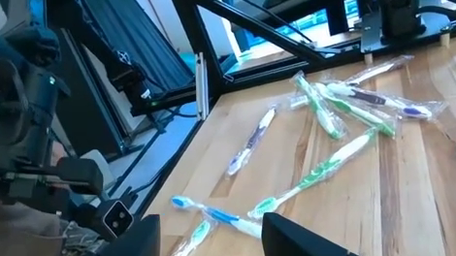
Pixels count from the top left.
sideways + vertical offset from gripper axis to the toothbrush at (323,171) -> Right by 16 centimetres and down by 8 centimetres
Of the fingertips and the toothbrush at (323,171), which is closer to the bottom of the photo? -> The fingertips
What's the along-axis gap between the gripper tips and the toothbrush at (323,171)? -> About 26 centimetres
